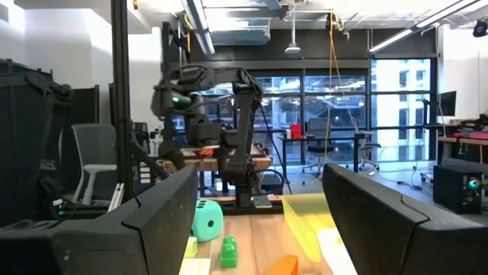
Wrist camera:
What is the lateral distance, with direction, from the gripper tips to the green block at 229,245 in cm? Answer: 3.7 centimetres left
What depth does the camera see the green block at 229,245 at in cm? Answer: 50.1 centimetres
What's the image-vertical offset of the green block at 229,245 from the gripper's line in the wrist camera in cm? Answer: 32.6 centimetres down
